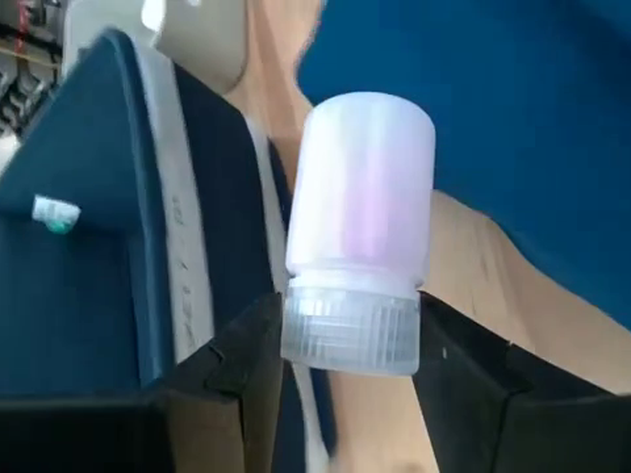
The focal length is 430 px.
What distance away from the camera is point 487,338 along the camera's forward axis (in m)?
0.078

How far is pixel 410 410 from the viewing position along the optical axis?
0.228 metres

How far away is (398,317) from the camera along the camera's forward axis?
8.8cm

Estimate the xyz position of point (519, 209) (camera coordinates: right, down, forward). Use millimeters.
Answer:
(60, -8, 126)

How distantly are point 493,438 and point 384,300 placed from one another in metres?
0.032

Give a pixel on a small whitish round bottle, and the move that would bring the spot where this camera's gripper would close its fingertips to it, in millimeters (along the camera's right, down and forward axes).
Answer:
(359,184), offset (1, -31, -18)

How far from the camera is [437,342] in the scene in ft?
0.270

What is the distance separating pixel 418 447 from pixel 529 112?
17.9 centimetres

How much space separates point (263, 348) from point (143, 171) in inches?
5.38

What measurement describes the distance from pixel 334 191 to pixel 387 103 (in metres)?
0.024

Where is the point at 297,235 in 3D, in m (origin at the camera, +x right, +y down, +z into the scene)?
(-0.004, 0.000, 0.097)

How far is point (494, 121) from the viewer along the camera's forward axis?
4.95 inches

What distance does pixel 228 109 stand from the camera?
0.899 feet

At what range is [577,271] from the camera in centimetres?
12.2

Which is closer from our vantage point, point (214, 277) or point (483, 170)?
point (483, 170)

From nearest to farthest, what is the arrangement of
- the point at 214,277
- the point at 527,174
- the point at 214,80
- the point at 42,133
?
the point at 527,174 < the point at 214,277 < the point at 42,133 < the point at 214,80

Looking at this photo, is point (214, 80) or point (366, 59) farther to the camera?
point (214, 80)

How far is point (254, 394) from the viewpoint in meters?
0.068
